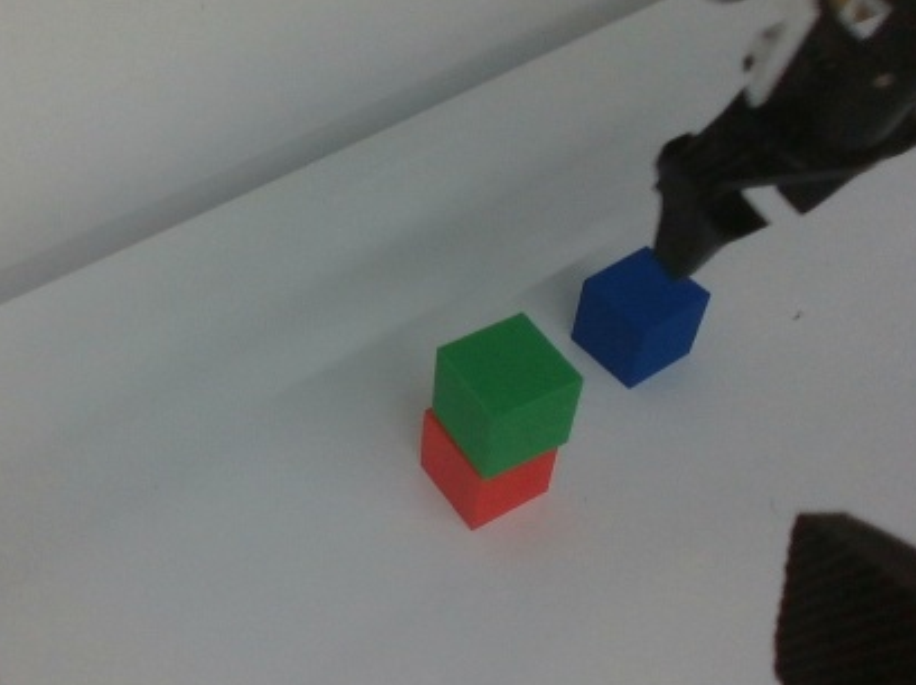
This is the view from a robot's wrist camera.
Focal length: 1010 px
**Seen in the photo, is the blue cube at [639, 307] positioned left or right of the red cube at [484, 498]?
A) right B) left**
A

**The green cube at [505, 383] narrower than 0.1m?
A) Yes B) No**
A

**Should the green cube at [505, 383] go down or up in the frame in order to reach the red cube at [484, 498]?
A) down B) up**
A

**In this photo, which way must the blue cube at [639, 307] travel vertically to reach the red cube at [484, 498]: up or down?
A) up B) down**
B

